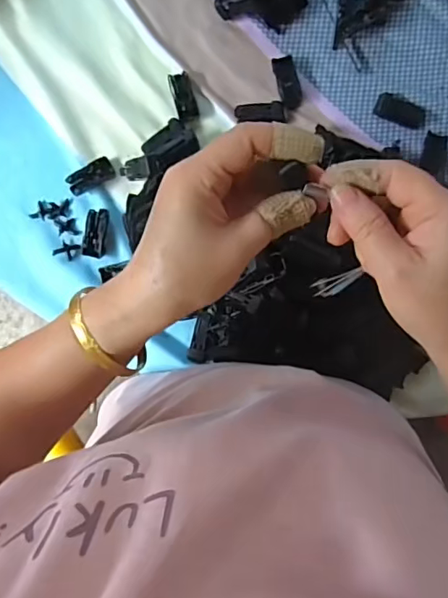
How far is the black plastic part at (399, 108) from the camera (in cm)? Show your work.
Edges: (376, 100), (425, 121)
Physical size ≈ 5.2 cm
Size in pixels = √((425 - 376)² + (121 - 100)²) = 53 px
Focal length ≈ 520 px
Distance from the camera = focal length × physical size / size in pixels = 520 × 5.2 / 53 = 51.0 cm
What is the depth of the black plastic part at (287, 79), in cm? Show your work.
Edges: (280, 57), (295, 110)
Physical size ≈ 5.4 cm
Size in pixels = √((295 - 280)² + (110 - 57)²) = 55 px
Distance from the camera = focal length × physical size / size in pixels = 520 × 5.4 / 55 = 51.1 cm
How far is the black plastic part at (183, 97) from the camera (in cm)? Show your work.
Edges: (177, 73), (190, 121)
Physical size ≈ 4.8 cm
Size in pixels = √((190 - 177)² + (121 - 73)²) = 50 px
Distance from the camera = focal length × physical size / size in pixels = 520 × 4.8 / 50 = 49.9 cm
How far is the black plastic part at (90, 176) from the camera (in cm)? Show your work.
Edges: (69, 188), (112, 164)
Physical size ≈ 4.8 cm
Size in pixels = √((112 - 69)² + (188 - 164)²) = 49 px
Distance from the camera = focal length × physical size / size in pixels = 520 × 4.8 / 49 = 50.9 cm
